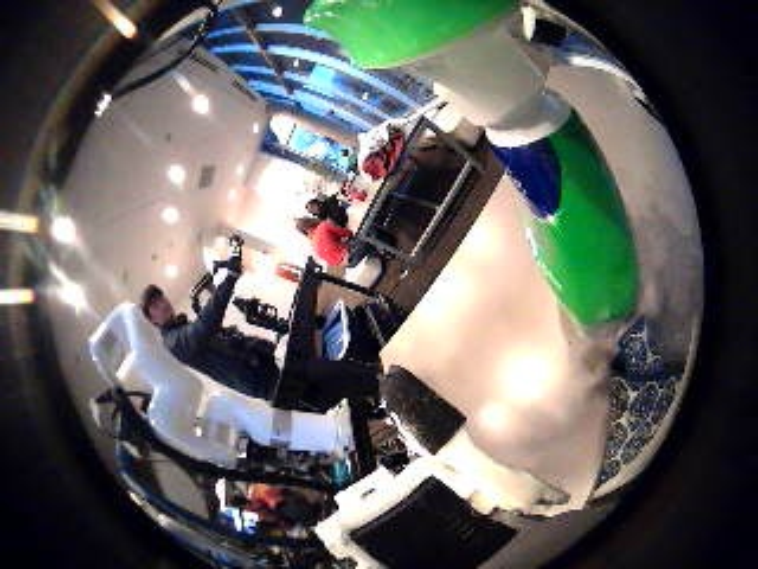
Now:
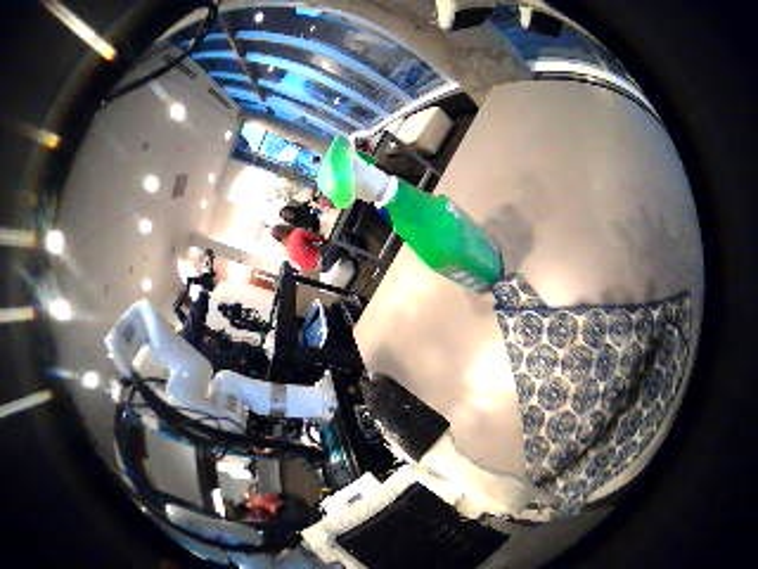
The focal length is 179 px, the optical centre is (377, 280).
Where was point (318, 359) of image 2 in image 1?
[336, 368]
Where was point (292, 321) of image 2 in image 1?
[311, 325]
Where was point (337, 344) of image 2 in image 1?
[358, 353]
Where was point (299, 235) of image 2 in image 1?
[325, 229]
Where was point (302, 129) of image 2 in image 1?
[331, 123]
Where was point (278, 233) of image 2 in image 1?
[303, 226]
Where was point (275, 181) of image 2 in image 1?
[304, 174]
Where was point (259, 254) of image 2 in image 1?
[285, 246]
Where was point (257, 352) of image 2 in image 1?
[269, 355]
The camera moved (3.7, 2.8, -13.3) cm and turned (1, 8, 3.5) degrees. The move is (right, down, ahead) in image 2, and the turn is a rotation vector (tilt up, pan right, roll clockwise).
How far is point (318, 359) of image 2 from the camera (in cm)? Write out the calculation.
Same point in image 1: (336, 368)
Lens distortion: too large to triangulate
Depth ~ 69.7 cm
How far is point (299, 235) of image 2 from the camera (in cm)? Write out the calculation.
Same point in image 1: (325, 229)
Lens distortion: small
Without the rotation = (325, 229) rotated by (-1, -8, -3.5) degrees = (294, 234)
Disparity in x = 294 - 299 = -5 px, too small to triangulate
Depth ~ 170.4 cm
